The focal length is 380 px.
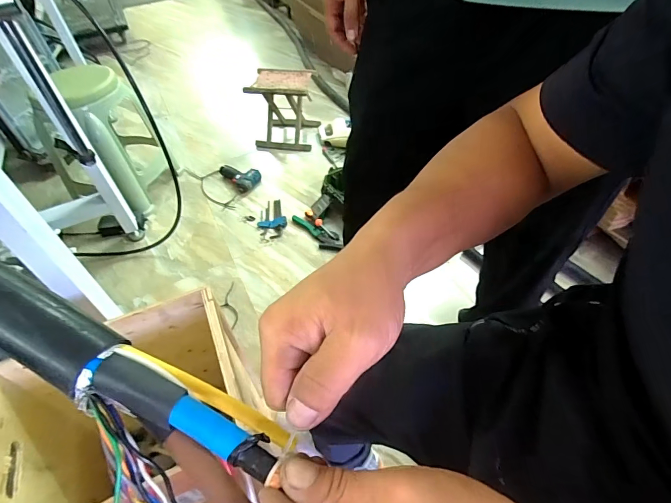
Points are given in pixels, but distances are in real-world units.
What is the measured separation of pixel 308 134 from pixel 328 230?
0.734 meters

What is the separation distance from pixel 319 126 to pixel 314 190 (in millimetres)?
483

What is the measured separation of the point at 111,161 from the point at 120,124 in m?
0.922

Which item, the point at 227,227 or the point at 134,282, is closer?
the point at 134,282

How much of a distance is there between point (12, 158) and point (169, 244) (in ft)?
3.788

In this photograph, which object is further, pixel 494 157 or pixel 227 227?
pixel 227 227

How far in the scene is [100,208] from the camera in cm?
137.3

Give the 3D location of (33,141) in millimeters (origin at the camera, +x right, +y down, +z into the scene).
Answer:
(-1496, -544, 1885)

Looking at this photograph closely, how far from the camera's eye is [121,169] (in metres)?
1.510

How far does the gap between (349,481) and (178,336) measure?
2.099 ft

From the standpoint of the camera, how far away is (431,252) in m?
0.268

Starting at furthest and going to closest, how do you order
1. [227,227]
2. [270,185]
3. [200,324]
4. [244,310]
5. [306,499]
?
[270,185] → [227,227] → [244,310] → [200,324] → [306,499]

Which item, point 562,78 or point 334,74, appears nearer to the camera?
point 562,78

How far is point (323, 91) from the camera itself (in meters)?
2.188

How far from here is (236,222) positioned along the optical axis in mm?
1525

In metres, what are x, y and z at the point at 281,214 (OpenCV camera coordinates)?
(-0.219, -0.151, 1.551)

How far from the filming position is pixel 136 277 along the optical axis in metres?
1.369

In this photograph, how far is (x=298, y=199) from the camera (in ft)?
5.312

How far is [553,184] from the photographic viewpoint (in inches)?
12.93

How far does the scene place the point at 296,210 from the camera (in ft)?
5.107

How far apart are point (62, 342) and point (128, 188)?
152.8 centimetres

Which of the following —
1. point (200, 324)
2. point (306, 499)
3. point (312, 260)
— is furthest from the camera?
point (312, 260)

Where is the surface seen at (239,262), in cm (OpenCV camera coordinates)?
(-34.4, 4.0, 137.1)
